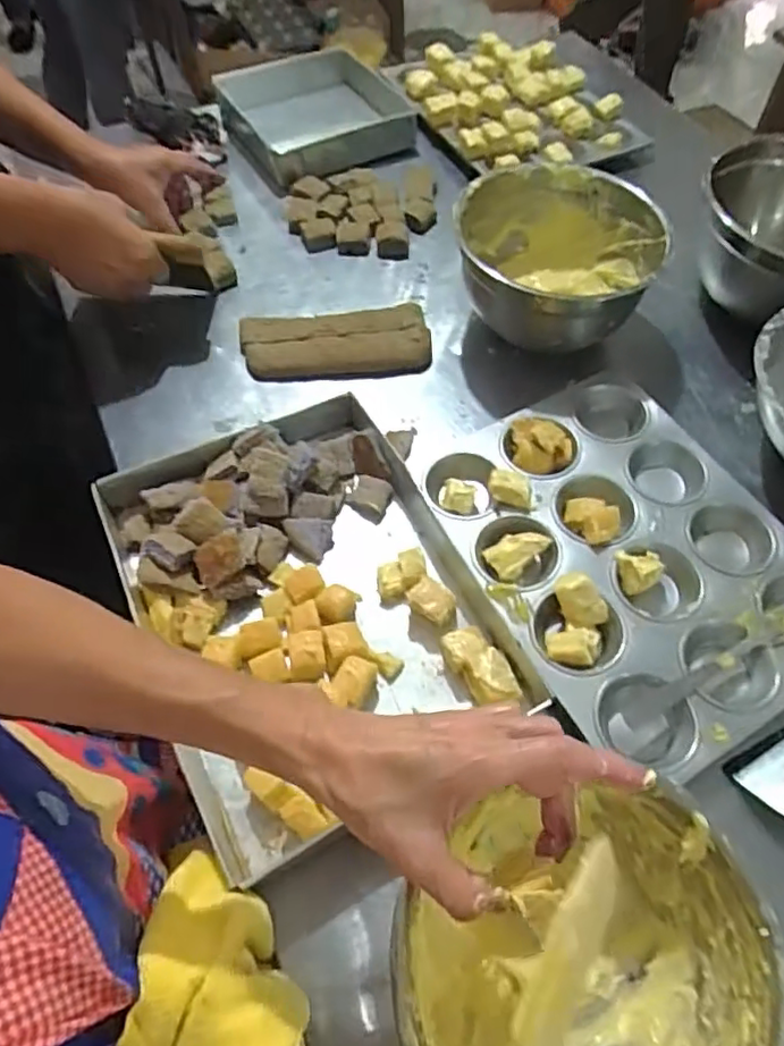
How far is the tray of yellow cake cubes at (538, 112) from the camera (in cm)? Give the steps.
Edges: (395, 68), (650, 147)
True span: about 37.1 cm
Apparent span = sqrt((650 - 395)^2 + (147 - 68)^2) = 267 px
Focal length: about 670 px
Distance = focal length * true span / apparent span = 670 * 37.1 / 267 = 93.1 cm
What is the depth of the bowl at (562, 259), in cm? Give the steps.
Edges: (458, 247), (670, 247)
True span: about 22.3 cm
Apparent span = 670 - 458 = 212 px
Distance = focal length * true span / apparent span = 670 * 22.3 / 212 = 70.5 cm
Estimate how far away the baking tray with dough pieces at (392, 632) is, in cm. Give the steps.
Edges: (98, 483), (322, 841)
True span: about 33.2 cm
Apparent span = sqrt((322 - 98)^2 + (841 - 483)^2) = 422 px
Distance = focal length * true span / apparent span = 670 * 33.2 / 422 = 52.7 cm
